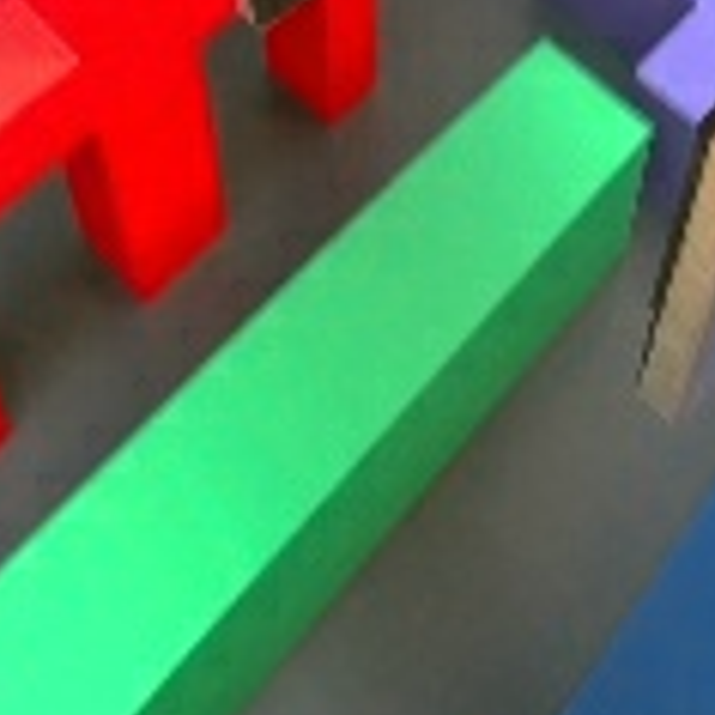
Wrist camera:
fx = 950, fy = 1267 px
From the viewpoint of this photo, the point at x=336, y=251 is 22.3 centimetres away.
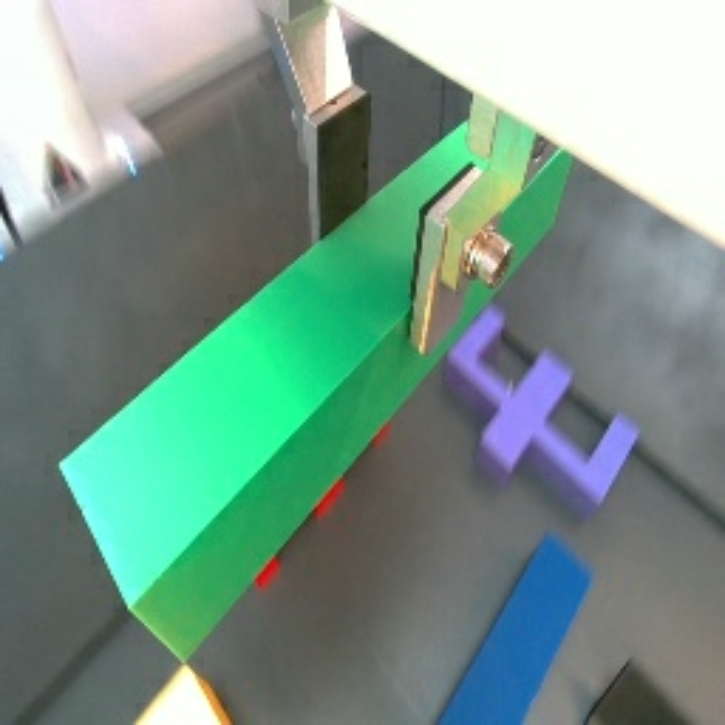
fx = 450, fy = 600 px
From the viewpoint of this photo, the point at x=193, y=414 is 13.1 centimetres away.
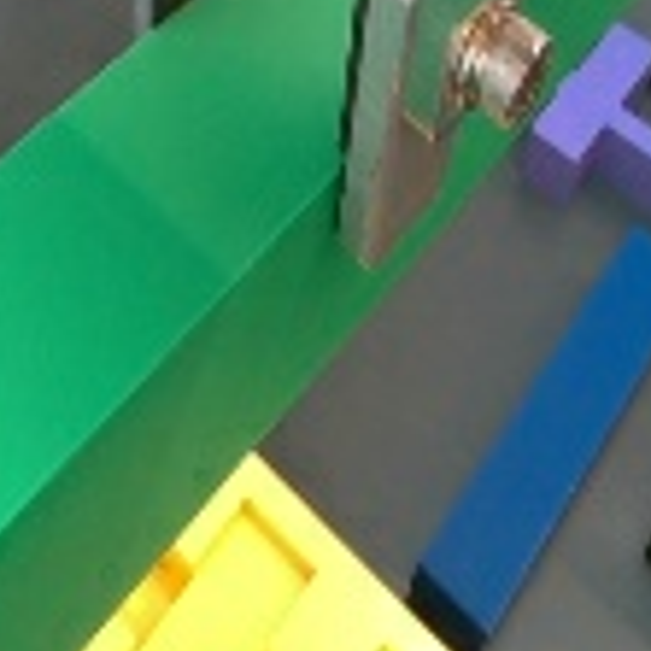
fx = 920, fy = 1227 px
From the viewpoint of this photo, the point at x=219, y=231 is 14.7 centimetres away.
